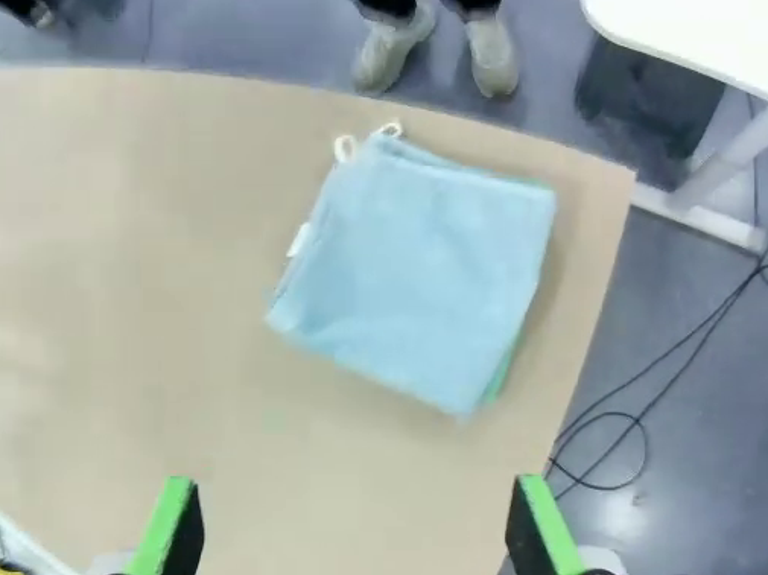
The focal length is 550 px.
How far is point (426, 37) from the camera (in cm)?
130.9
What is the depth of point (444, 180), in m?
0.424
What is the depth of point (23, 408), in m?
0.624
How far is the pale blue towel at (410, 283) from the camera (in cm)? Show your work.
Real span ≈ 18.5 cm
Edges: (369, 376), (463, 166)
Apparent span = sqrt((463 - 369)^2 + (376 - 166)^2) = 230 px
Depth = focal length * real span / apparent span = 550 * 18.5 / 230 = 44.2 cm
